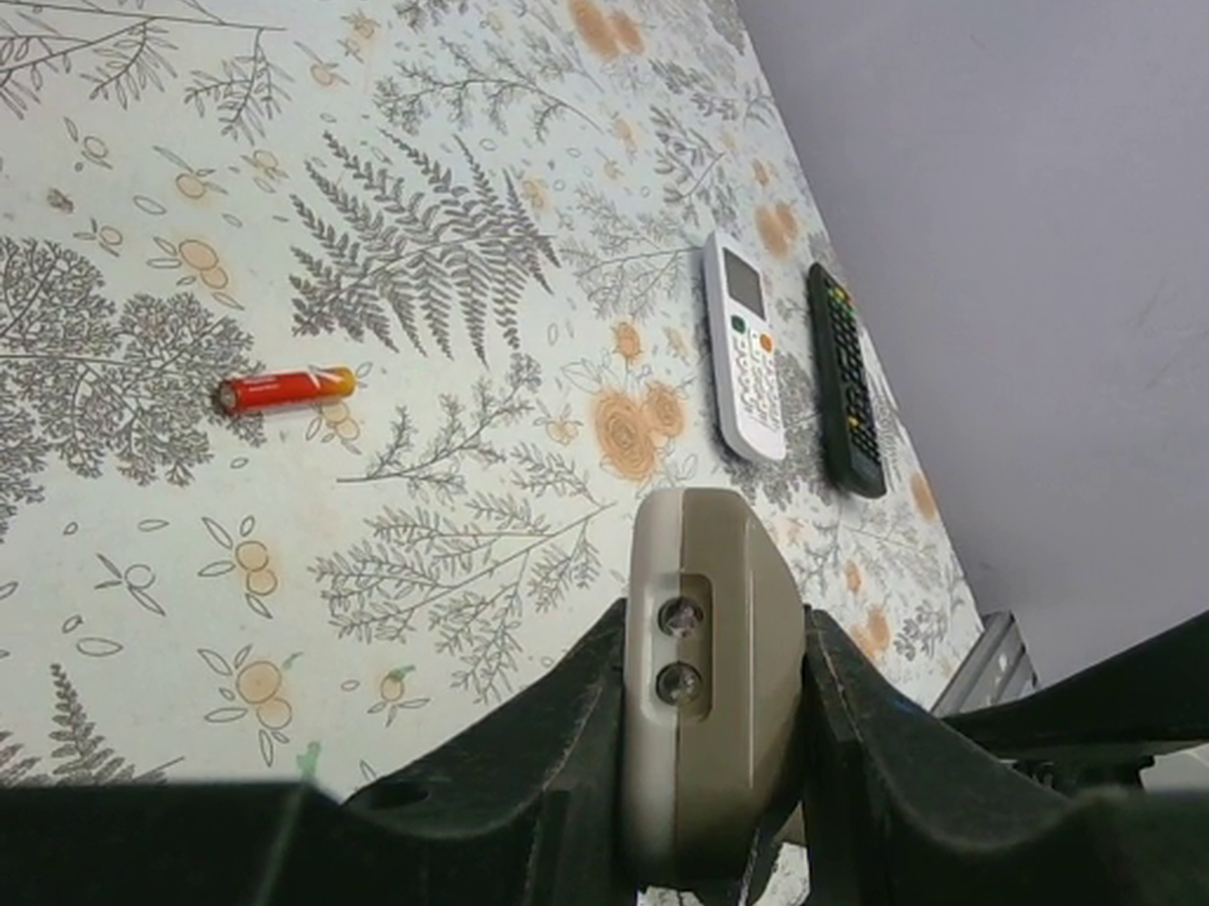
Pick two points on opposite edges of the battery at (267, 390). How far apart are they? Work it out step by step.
Actual size ≈ 4.3 cm
Opposite edges: (217, 399), (354, 376)
Apparent size = sqrt((354 - 217)^2 + (399 - 376)^2) = 139 px
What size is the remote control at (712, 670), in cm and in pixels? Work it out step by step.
Actual size ≈ 4.5 cm
Opposite edges: (709, 881), (716, 488)
Apparent size = sqrt((716 - 709)^2 + (881 - 488)^2) = 393 px
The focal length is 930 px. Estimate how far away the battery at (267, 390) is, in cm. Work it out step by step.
Depth = focal length * actual size / apparent size = 930 * 4.3 / 139 = 28.8 cm
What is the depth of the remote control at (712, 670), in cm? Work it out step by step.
Depth = focal length * actual size / apparent size = 930 * 4.5 / 393 = 10.6 cm
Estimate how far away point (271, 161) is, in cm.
31.3
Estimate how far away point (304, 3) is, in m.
0.348
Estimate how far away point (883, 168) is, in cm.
76.4
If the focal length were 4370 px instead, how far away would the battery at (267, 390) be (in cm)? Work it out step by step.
Depth = focal length * actual size / apparent size = 4370 * 4.3 / 139 = 135.2 cm
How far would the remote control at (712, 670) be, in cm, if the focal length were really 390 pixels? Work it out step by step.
Depth = focal length * actual size / apparent size = 390 * 4.5 / 393 = 4.5 cm
